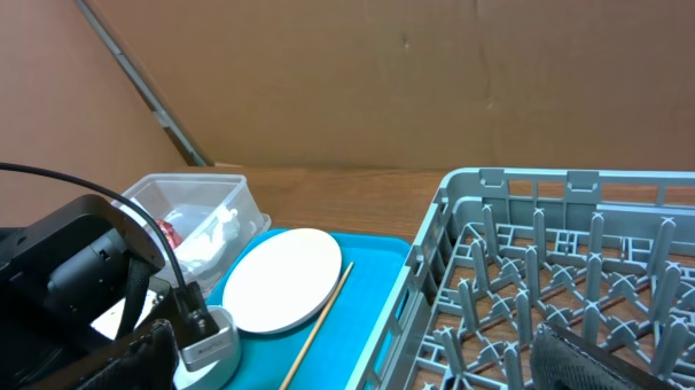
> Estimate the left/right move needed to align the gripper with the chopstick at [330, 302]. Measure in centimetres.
Best guess: 3.1cm to the left.
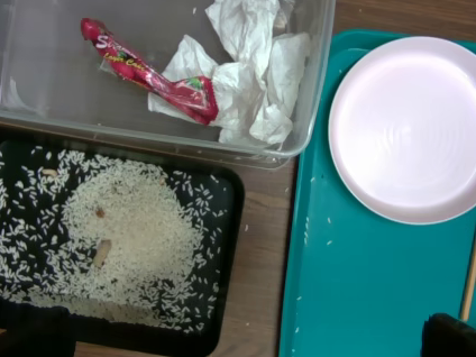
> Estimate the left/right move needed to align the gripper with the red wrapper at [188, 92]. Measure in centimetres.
Best guess: 5.9cm to the left.
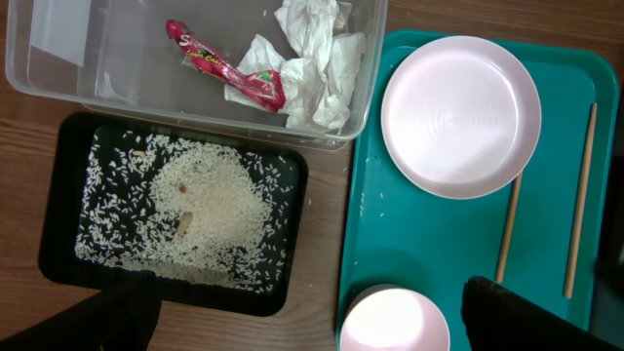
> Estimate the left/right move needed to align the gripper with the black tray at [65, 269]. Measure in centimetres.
Best guess: 29.2cm to the left.
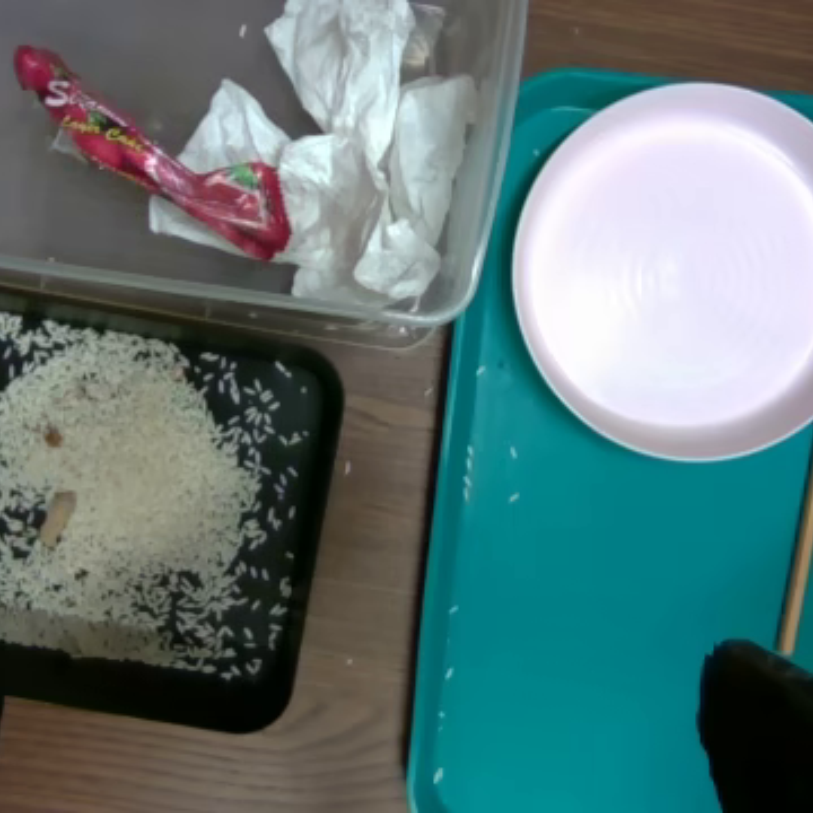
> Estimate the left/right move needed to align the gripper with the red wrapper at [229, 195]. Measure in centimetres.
Best guess: 5.9cm to the left.
